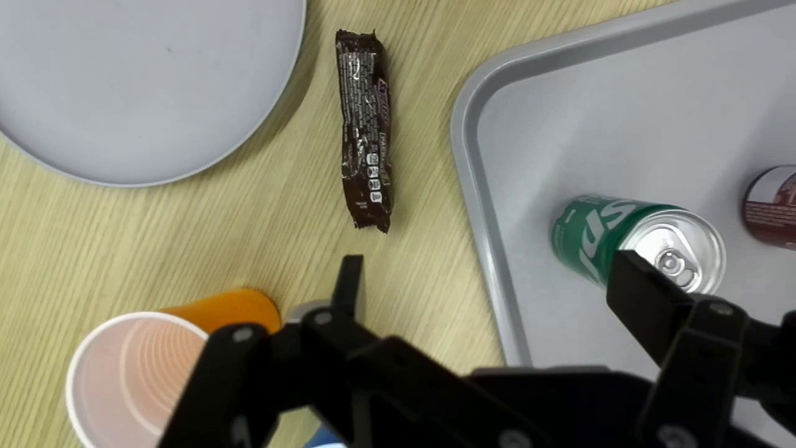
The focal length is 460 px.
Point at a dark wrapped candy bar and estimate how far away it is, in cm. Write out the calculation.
Pixel: (366, 133)
Opposite edges: (361, 34), (370, 226)
Span in the image = √((370 − 361)² + (226 − 34)²) = 192 px
Real span ≈ 12.8 cm
Depth = focal length × real span ÷ span in the image = 460 × 12.8 ÷ 192 = 30.7 cm
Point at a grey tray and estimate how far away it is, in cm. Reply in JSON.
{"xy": [559, 125], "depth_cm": 32.7}
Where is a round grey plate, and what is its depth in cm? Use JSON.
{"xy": [143, 88], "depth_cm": 33.3}
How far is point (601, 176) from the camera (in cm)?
32.9
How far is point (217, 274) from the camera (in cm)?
34.4
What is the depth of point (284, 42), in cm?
32.4
